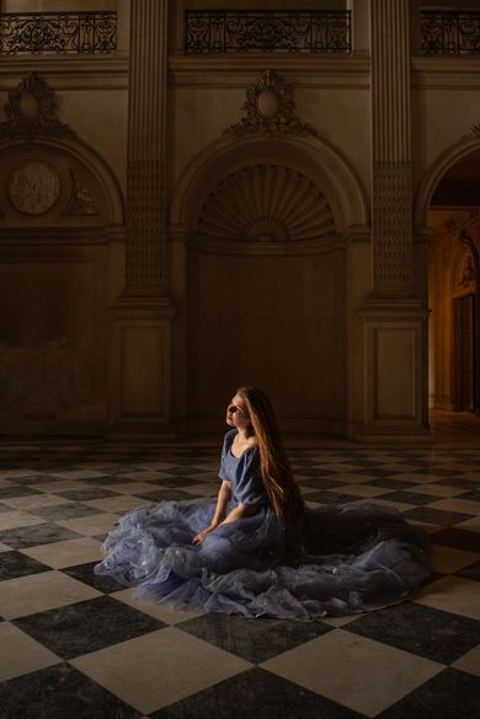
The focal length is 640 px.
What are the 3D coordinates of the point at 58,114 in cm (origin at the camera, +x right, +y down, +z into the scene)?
(-281, -379, 971)

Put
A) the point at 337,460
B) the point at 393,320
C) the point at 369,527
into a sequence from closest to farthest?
the point at 369,527 → the point at 337,460 → the point at 393,320

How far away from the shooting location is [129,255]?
952cm

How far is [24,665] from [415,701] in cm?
130

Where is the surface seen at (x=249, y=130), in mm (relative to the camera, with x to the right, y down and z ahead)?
(141, -3501, 9640)

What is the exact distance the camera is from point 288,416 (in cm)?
1081

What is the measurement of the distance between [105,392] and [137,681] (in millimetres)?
8168

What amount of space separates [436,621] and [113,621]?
1.32 m

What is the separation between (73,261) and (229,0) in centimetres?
644

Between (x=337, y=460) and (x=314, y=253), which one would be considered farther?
(x=314, y=253)

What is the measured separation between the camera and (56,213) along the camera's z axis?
10.1m

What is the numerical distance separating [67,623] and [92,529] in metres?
1.57

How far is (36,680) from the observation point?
6.99 feet

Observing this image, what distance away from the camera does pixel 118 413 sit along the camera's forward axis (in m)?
9.42

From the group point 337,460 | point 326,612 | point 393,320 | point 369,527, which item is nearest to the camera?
point 326,612

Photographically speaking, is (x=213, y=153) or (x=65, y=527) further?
(x=213, y=153)

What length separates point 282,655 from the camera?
91.9 inches

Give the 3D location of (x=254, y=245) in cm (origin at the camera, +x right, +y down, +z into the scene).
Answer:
(24, -197, 1090)

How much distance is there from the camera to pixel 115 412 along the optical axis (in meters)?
9.48

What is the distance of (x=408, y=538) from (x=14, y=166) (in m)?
8.89

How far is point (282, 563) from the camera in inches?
122

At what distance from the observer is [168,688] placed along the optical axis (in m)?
2.09

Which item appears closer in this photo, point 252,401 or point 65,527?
point 252,401
